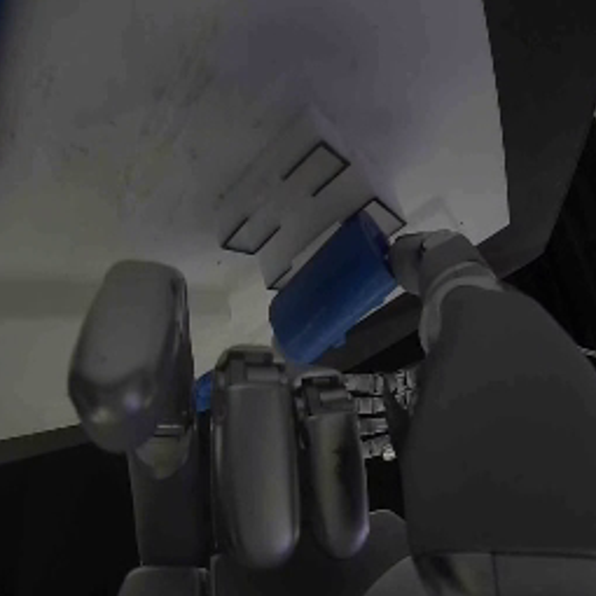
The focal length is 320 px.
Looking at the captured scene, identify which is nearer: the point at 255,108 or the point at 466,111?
the point at 255,108

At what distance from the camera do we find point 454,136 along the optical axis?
13.8 cm

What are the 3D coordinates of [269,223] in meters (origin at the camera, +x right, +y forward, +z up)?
(-0.012, 0.129, 0.024)

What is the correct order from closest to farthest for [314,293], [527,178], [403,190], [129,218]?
[129,218] → [314,293] → [403,190] → [527,178]

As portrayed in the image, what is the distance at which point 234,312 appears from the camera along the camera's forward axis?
0.218 metres

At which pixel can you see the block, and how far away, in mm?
[333,295], 130 mm

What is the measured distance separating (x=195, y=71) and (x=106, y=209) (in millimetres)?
52

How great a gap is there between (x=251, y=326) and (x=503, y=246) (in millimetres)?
340

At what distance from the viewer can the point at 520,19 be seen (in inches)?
3.32

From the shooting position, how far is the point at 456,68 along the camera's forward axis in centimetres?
10.2

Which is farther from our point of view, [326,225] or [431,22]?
[326,225]

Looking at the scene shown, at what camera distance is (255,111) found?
0.097 m

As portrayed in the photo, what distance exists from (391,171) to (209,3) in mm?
108

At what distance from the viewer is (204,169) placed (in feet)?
0.360

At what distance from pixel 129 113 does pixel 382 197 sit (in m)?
0.097

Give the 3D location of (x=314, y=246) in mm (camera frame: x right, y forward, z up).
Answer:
(7, 147, 19)

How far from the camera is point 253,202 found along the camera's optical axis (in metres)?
0.116

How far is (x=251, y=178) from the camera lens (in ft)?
0.383
